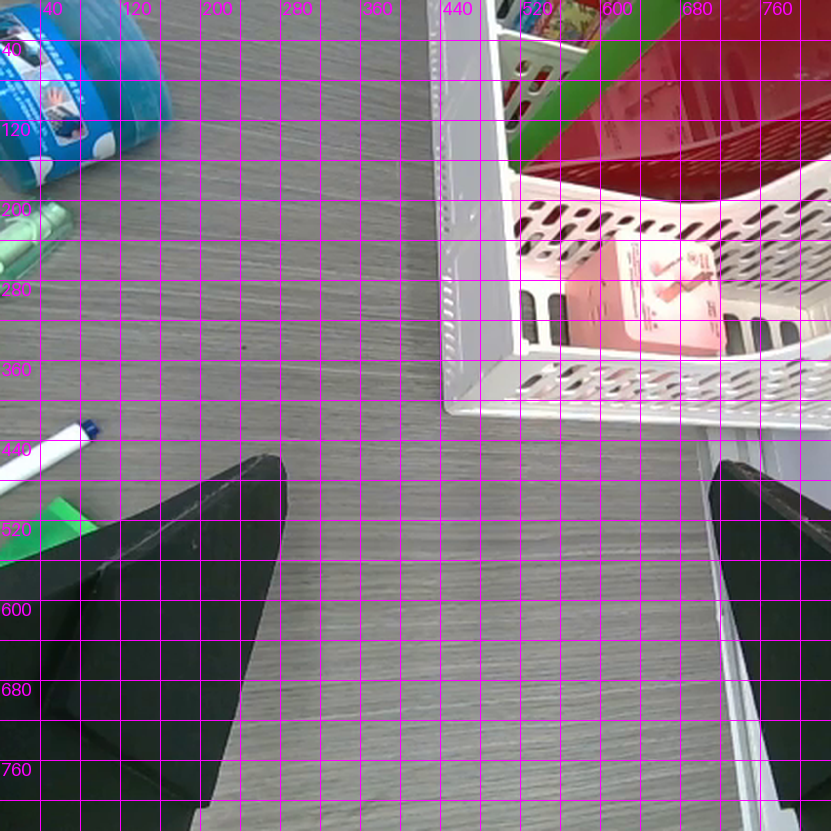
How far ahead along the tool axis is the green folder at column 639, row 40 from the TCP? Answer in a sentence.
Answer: Depth-wise, along the approach, the green folder at column 639, row 40 lies in front of the fingers by 0.16 m.
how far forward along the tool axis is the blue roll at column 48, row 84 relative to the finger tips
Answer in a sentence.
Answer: The approach-axis offset between the TCP and the blue roll at column 48, row 84 is 0.19 m.
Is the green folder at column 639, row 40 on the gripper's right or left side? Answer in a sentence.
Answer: For alignment with the green folder at column 639, row 40, the direction of travel is right.
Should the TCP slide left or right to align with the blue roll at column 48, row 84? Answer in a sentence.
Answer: To reach the blue roll at column 48, row 84, the hand has to go left.
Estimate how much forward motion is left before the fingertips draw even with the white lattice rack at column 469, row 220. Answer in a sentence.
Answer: The approach depth from the fingertips to the white lattice rack at column 469, row 220 is about 0.21 m.
